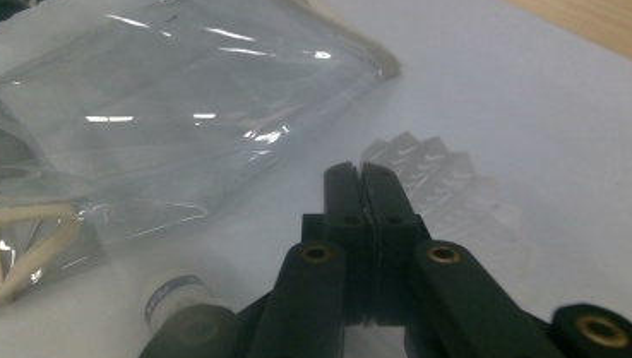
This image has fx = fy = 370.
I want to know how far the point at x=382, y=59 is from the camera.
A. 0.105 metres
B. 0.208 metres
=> B.
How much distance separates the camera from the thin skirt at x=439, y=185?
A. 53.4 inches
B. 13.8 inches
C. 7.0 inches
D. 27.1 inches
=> C.
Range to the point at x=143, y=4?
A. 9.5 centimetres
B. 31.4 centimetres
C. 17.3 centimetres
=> B.
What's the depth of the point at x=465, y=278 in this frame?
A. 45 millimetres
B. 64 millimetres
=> B.
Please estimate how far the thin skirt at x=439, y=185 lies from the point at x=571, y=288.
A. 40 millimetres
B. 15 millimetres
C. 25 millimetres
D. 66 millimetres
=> D.
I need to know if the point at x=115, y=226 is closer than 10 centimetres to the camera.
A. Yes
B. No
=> B.
